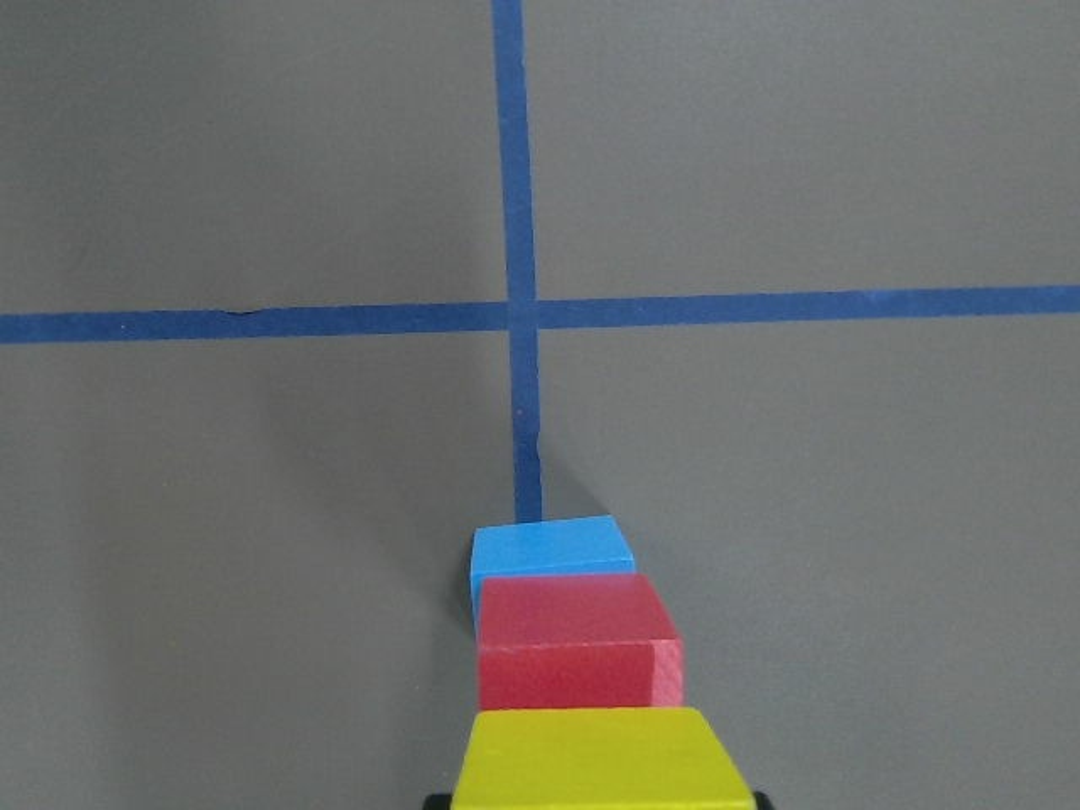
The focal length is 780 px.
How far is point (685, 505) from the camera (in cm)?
28.5
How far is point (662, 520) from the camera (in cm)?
28.5
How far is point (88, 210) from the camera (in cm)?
26.3
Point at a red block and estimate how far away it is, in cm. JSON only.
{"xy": [586, 640], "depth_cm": 19.1}
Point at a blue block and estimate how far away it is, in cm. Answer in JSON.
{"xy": [583, 544], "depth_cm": 25.4}
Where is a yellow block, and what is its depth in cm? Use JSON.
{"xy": [537, 758], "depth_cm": 15.1}
